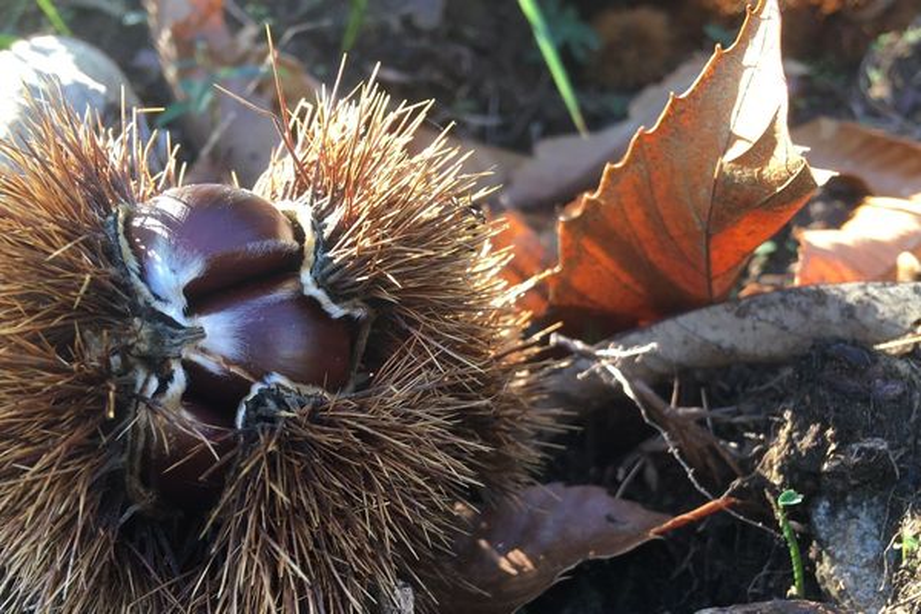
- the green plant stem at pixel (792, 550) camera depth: 0.269 m
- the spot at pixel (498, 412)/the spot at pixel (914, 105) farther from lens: the spot at pixel (914, 105)
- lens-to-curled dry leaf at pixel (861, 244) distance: 0.302 m
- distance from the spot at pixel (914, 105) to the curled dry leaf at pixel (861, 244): 0.095 m
